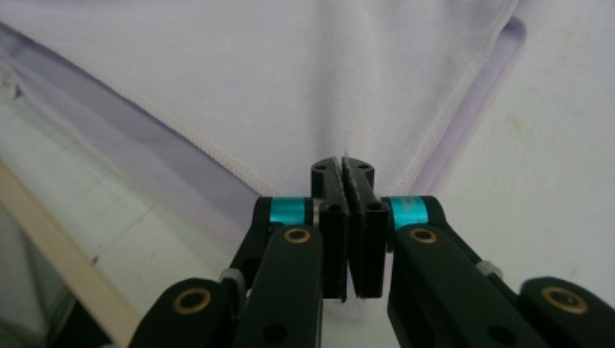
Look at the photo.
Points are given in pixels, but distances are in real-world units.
point-to-point distance point <153, 141>–point <226, 141>:
47 mm.
point <273, 65> depth estimate:
202 mm.
distant one of point <289, 250>, point <167, 103>:
Point <167, 103>.
farther from viewpoint point <528, 173> vs point <550, 105>:
Point <550, 105>.
point <226, 141> depth from viewpoint:
174 mm.
